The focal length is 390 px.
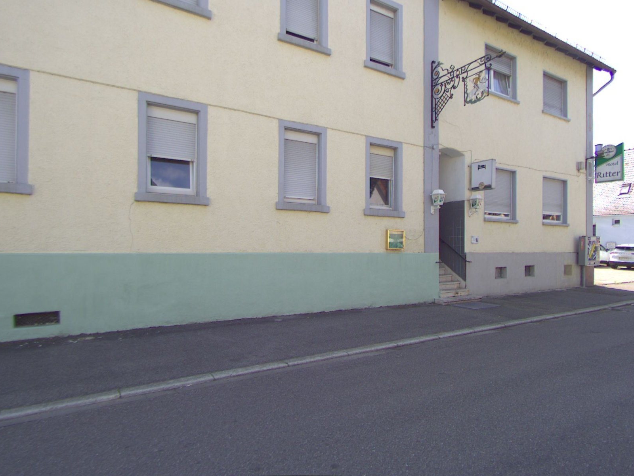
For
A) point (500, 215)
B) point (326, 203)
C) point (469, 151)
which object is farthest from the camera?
point (500, 215)

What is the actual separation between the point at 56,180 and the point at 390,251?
701 cm

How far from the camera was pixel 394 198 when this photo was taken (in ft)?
32.4

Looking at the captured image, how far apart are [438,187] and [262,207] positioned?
16.1ft

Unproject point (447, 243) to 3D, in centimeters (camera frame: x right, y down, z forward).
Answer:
(381, 16, 1153)

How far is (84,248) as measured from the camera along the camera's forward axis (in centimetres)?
611

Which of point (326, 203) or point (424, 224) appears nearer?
point (326, 203)

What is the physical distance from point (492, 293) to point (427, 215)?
11.3 ft

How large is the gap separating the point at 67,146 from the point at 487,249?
10.9m

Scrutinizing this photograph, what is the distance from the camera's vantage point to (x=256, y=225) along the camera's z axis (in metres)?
7.75

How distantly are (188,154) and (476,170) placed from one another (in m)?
7.89

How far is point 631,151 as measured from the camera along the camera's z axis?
3306 cm

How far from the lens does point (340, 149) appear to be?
29.2ft

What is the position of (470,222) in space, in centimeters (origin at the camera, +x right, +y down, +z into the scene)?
(445, -42, 1149)

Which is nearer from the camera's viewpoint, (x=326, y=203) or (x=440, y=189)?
(x=326, y=203)

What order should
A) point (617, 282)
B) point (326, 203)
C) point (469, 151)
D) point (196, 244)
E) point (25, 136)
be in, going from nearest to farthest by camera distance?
1. point (25, 136)
2. point (196, 244)
3. point (326, 203)
4. point (469, 151)
5. point (617, 282)

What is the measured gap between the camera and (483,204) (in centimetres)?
1207

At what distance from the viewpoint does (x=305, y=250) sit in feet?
27.2

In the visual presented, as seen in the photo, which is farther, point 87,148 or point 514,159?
point 514,159

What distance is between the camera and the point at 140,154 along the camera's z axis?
258 inches

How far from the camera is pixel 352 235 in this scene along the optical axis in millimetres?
9027

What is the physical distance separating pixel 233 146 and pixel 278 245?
207cm

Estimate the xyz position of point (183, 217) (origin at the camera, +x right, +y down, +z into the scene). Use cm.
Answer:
(-241, -36, 695)
